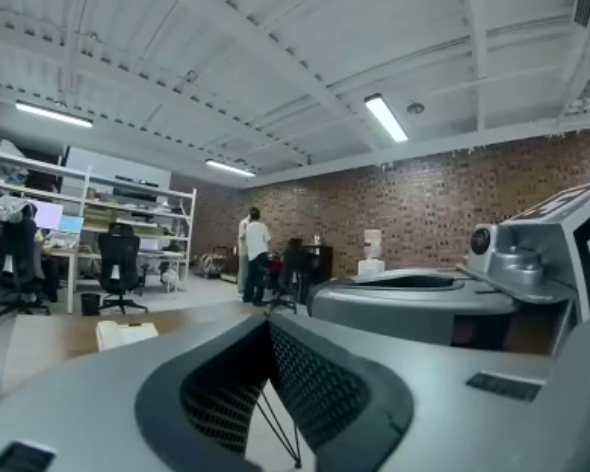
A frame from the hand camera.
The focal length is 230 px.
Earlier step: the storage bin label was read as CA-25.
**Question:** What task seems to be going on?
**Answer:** No clear task is under way; the camera just looks out over a workshop-like office where people are standing.

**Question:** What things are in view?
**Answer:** Office chairs, desks, monitors, white shelves, a water dispenser, standing people, a brick wall, ceiling lights and grey machine parts are in view.

**Question:** Range to the spot at (335, 62)? (in metres) Just the number.
**Answer:** 1.94

**Question:** How far away from the viewer does the spot at (200, 135) sit? (in metres) Just the number.
**Answer:** 3.62

**Question:** What's the distance from my viewpoint to the spot at (127, 336)? (in metres) Just the number.
**Answer:** 0.48

**Question:** What's the camera depth reading for the spot at (285, 235)? (in metres) Just the number.
**Answer:** 4.71

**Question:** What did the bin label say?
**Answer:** CA-25

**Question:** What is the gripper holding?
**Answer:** Nothing that can be seen

